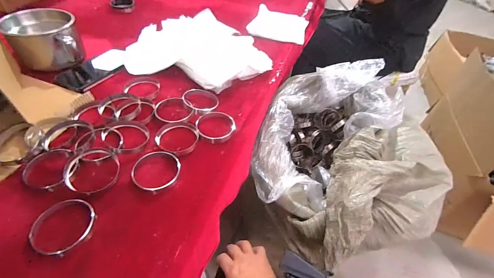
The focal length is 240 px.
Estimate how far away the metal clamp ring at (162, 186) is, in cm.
37.9
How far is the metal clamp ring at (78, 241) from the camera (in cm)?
31.3
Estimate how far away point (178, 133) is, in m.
0.42
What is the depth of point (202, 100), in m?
0.48
